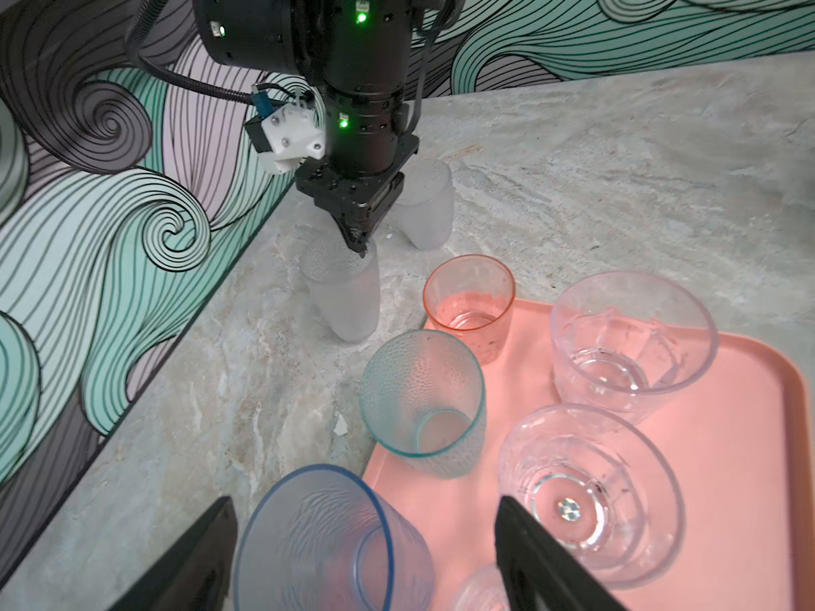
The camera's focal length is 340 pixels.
<question>Which direction, left or right, aligns the end effector with the tray near (732,434)?</question>
<answer>right</answer>
<question>Tell me how much farther the gripper must advance to line up with the tray near (732,434). (in cm)</question>
<answer>11.7</answer>
